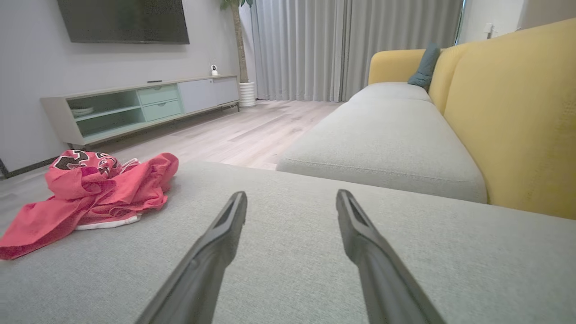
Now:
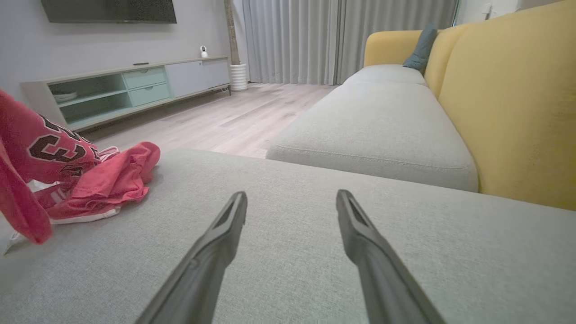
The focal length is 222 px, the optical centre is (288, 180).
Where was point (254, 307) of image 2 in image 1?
[274, 307]
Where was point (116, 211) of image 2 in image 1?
[137, 218]
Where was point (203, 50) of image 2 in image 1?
[214, 69]
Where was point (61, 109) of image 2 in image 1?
[78, 123]
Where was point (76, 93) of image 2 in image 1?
[92, 108]
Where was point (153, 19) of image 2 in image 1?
[168, 40]
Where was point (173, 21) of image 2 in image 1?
[186, 42]
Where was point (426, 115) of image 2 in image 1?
[432, 130]
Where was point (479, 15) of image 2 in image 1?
[481, 34]
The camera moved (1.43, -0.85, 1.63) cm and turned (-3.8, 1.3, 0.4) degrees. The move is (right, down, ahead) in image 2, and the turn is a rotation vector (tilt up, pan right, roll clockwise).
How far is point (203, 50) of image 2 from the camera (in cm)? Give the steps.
Match in image 1: (214, 69)
Lens distortion: small
Without the rotation = (214, 69) rotated by (3.8, -1.3, -0.4) degrees = (205, 49)
Shift in x = 205 - 203 = 2 px, too small to triangulate
Depth by eye ≈ 294.4 cm
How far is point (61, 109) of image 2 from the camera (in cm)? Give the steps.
Match in image 1: (78, 123)
Lens distortion: too large to triangulate
Depth by eye ≈ 157.7 cm
